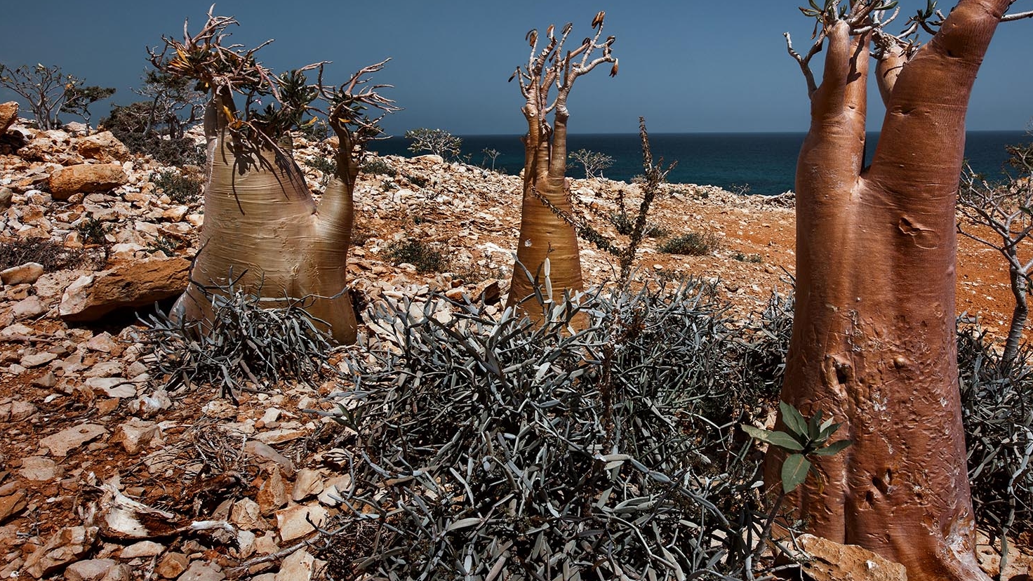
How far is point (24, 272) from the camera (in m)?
4.570
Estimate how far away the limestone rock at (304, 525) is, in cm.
251.2
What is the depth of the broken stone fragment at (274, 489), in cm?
264.3
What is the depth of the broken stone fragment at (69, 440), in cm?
297.3
